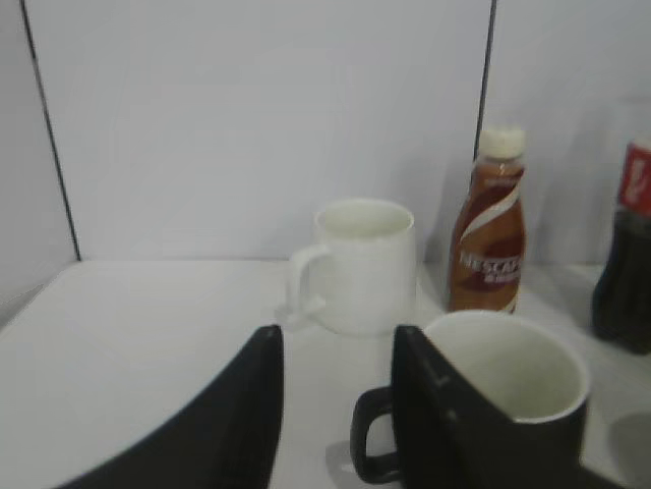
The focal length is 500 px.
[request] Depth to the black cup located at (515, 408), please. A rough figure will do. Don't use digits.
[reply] twenty-six centimetres
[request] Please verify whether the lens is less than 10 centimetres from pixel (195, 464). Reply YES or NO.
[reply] YES
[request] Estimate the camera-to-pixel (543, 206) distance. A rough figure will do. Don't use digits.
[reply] forty-eight centimetres
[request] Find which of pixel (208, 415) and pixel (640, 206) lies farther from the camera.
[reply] pixel (640, 206)
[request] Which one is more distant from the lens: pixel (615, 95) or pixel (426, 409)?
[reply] pixel (615, 95)
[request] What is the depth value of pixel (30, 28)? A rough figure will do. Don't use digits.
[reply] forty-two centimetres
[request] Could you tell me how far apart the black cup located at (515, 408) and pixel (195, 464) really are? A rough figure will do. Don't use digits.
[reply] twenty-four centimetres
